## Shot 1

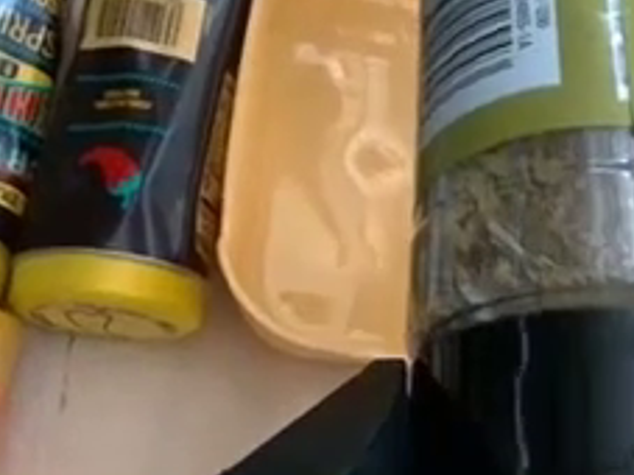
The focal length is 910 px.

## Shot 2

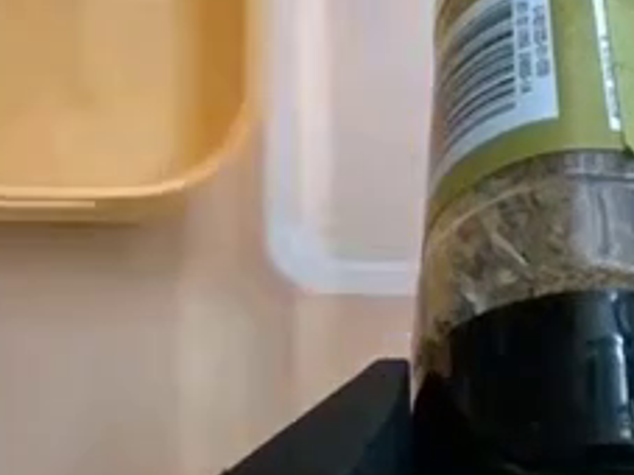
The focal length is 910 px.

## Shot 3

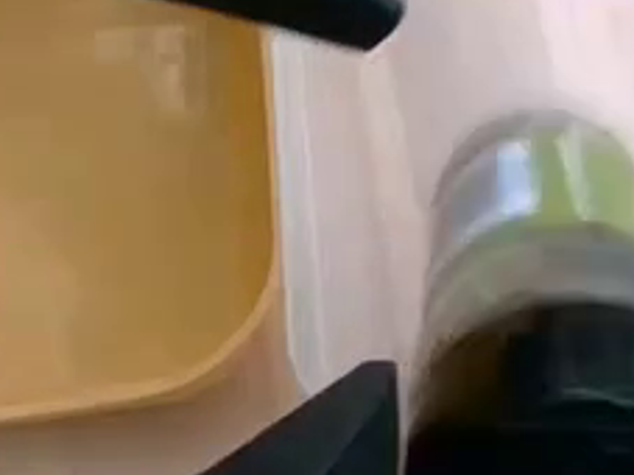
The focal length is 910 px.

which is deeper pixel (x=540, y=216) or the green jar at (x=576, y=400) Pixel (x=540, y=216).
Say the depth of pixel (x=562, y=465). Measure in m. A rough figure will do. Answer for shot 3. 0.10 meters.
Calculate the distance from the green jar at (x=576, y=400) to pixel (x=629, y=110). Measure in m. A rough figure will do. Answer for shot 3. 0.18 meters.
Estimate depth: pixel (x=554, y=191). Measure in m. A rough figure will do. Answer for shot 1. 0.10 meters.
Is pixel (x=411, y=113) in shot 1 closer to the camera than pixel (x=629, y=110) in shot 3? No.
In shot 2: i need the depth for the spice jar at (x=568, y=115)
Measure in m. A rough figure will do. 0.11 meters.
